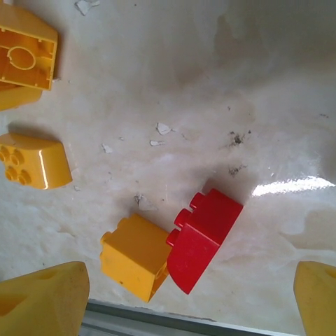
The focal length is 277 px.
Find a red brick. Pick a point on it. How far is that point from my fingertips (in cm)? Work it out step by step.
Where the fingertips would meet: pixel (191, 275), depth ≈ 9.3 cm
Red brick: pixel (202, 237), depth ≈ 12.4 cm
Forward = object depth - fingertip depth = 12.4 - 9.3 = 3.1 cm
Right of the fingertips ≈ 0.5 cm
Down from the fingertips ≈ -0.5 cm
Distance = √(forward² + right² + down²) = √(3.1² + 0.5² + (-0.5)²) = 3.2 cm
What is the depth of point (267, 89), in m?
0.11
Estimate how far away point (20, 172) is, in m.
0.20
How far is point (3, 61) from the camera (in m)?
0.15
